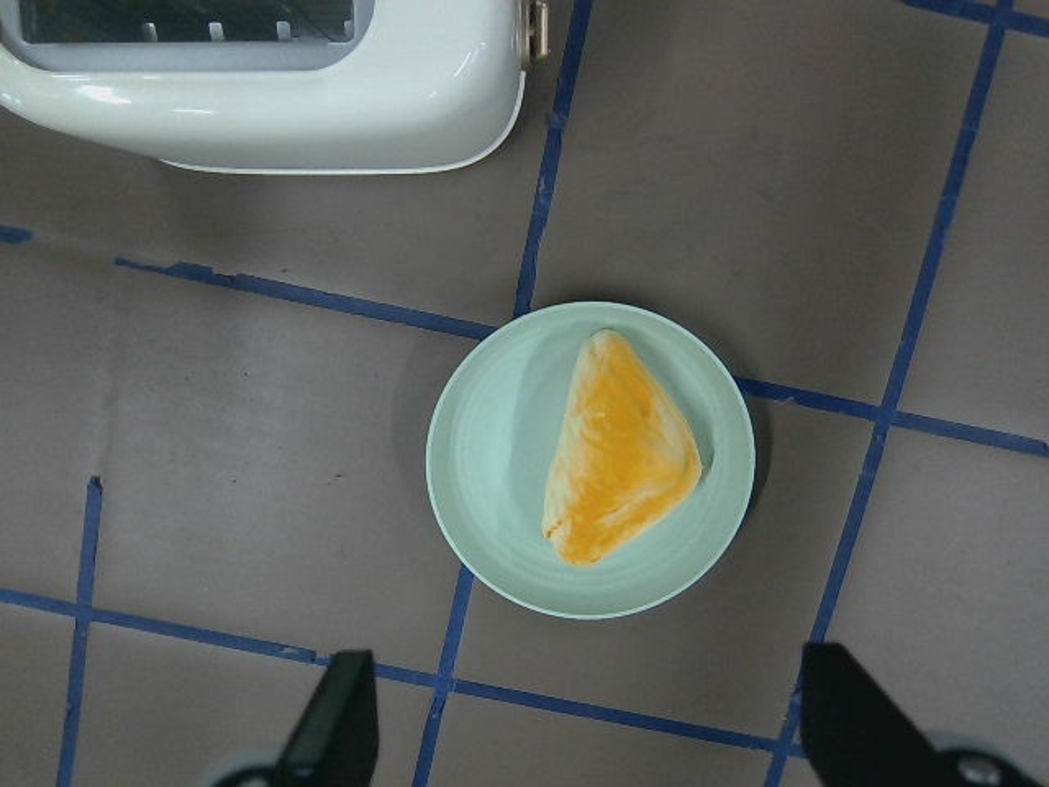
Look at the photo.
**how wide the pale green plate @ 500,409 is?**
Approx. 7.7 inches.

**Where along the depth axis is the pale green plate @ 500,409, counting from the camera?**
Approx. 18.2 inches.

